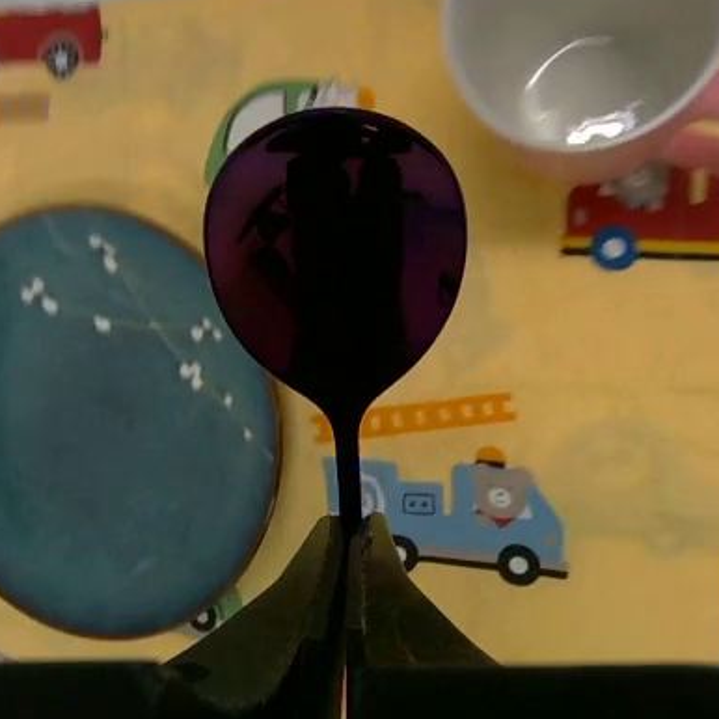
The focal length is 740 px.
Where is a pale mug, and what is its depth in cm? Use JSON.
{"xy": [600, 64], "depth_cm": 29.6}
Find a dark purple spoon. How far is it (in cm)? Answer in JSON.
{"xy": [334, 259], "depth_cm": 11.4}
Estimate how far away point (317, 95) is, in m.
0.33
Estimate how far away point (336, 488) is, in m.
0.35
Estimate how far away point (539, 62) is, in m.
0.30
